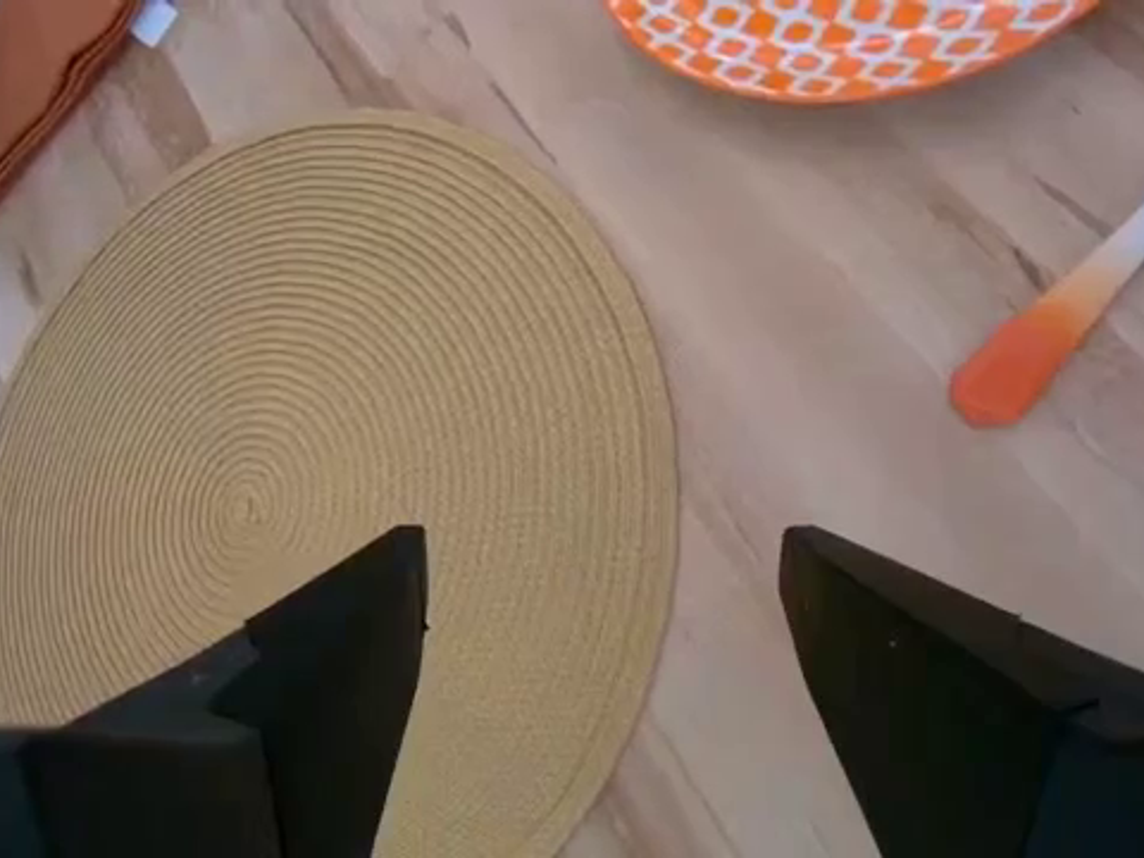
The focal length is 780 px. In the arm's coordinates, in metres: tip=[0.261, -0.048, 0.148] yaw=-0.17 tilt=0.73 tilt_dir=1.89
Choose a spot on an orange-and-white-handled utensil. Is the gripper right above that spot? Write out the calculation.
Orange-and-white-handled utensil: at (1004, 377)
Going straight down, the gripper lands at: (763, 610)
Error right in the image ~ 0.076 m
Error up in the image ~ 0.066 m
Image right, in the arm's axes = (cos(yaw), sin(yaw)) = (cos(-0.17), sin(-0.17)) = (0.986, -0.169)
Image up, in the arm's axes = (-sin(yaw), cos(yaw)) = (0.169, 0.986)
Move = error right * image right + error up * image up = 0.076 * (0.986, -0.169) + 0.066 * (0.169, 0.986) = (0.086, 0.052) m
New position = tip + move = (0.261, -0.048) + (0.086, 0.052) = (0.347, 0.004) m
Length of the move = sqrt(0.086**2 + 0.052**2) = 0.100 m
Lined up (within 0.02 m)? 0.100 >= 0.02, so no
